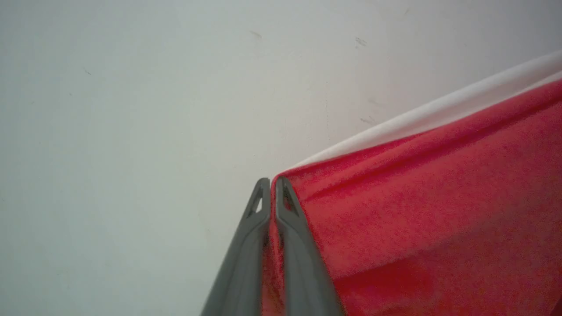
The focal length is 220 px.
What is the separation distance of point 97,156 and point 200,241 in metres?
0.165

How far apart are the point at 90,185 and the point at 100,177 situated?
2.0 centimetres

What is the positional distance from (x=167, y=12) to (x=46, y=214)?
30.7 centimetres

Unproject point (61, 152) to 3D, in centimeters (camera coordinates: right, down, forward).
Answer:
(-27.7, -1.9, 26.1)

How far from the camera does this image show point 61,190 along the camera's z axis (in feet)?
0.874

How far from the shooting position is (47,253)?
0.287m

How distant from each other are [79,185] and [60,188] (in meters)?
0.030

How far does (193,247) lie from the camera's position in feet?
0.802

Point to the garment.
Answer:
(417, 198)

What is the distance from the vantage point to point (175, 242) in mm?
246

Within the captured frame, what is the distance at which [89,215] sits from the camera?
26.5cm

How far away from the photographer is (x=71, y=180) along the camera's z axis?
0.866ft

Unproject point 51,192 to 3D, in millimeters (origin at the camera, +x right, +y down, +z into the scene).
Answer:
(-300, 33, 268)

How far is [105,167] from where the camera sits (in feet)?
0.844

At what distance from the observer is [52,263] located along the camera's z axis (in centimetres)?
28.8
